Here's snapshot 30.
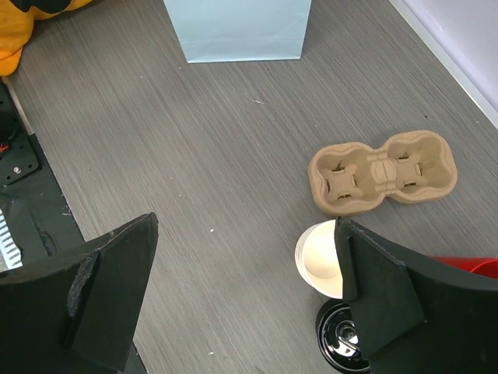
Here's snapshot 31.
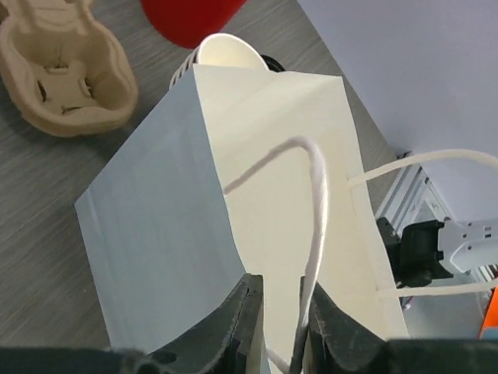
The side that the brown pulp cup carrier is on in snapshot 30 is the right.
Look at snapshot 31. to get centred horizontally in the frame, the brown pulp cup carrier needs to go right.
